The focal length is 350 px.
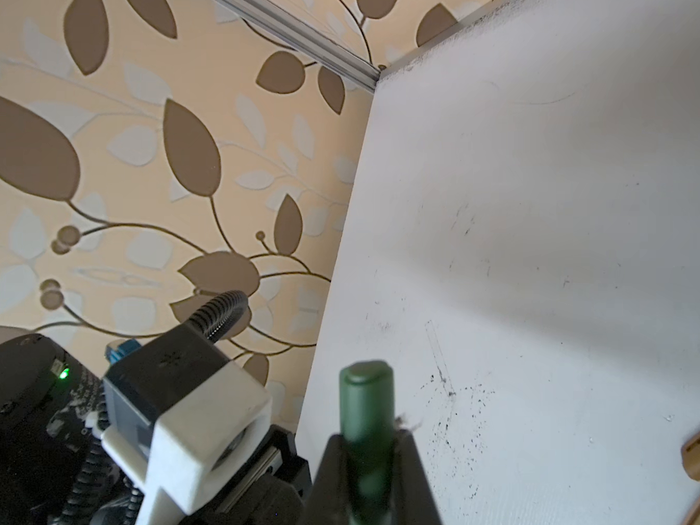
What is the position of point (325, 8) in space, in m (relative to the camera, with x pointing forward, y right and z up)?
(0.584, -0.040, 0.404)

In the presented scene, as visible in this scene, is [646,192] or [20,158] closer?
[646,192]

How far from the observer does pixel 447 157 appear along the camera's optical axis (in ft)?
1.481

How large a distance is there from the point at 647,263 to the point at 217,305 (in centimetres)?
28.4

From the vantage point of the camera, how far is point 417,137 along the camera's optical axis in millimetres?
520

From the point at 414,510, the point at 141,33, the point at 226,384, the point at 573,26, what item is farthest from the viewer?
the point at 141,33

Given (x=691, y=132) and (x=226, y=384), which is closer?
(x=226, y=384)

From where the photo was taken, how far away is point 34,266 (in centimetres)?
53.1

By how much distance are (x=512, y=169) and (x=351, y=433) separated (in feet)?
1.139

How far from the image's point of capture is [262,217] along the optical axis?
0.675 meters

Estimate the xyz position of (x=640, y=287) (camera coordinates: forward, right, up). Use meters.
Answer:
(0.241, 0.210, -0.017)

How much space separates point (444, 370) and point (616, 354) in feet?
0.565

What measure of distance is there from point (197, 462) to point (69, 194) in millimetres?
592

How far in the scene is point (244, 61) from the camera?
631mm

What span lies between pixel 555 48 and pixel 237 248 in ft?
1.818

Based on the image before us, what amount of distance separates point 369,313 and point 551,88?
35.3 centimetres

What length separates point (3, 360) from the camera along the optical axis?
17.5 centimetres

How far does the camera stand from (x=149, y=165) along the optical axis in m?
0.581

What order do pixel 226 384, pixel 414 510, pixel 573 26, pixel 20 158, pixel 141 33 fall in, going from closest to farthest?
pixel 414 510 → pixel 226 384 → pixel 573 26 → pixel 20 158 → pixel 141 33

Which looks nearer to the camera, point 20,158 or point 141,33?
point 20,158

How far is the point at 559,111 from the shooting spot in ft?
1.060

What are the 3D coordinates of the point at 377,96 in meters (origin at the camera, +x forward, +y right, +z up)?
(0.665, 0.057, 0.300)

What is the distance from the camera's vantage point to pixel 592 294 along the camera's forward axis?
0.268 meters
